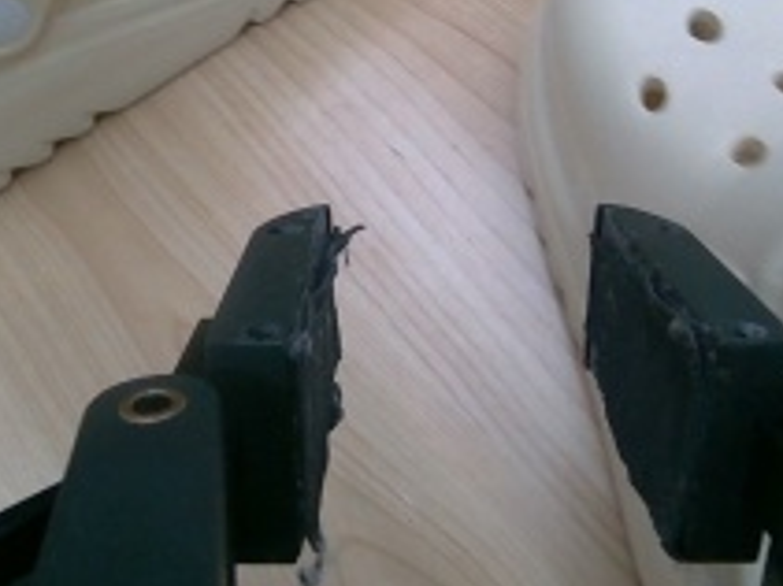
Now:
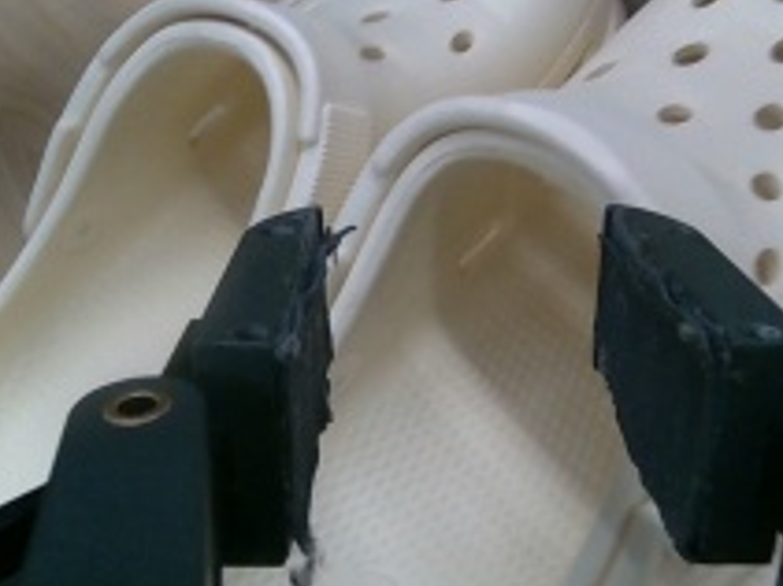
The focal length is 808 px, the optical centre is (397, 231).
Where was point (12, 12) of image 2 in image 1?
out of view
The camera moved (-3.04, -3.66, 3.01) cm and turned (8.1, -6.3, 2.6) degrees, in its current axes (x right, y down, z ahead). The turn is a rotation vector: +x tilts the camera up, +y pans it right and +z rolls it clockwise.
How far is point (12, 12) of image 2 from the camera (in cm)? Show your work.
Same point in image 1: out of view, so can't triangulate
Estimated depth ≈ 40.3 cm
